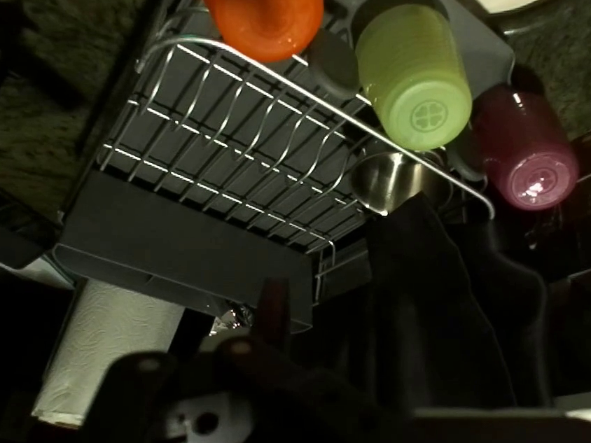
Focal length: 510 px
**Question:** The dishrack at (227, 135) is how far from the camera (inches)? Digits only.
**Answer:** 20.4

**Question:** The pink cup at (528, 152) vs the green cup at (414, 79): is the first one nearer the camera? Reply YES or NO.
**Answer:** NO

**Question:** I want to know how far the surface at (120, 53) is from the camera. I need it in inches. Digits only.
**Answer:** 20.0

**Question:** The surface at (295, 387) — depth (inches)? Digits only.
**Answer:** 3.6

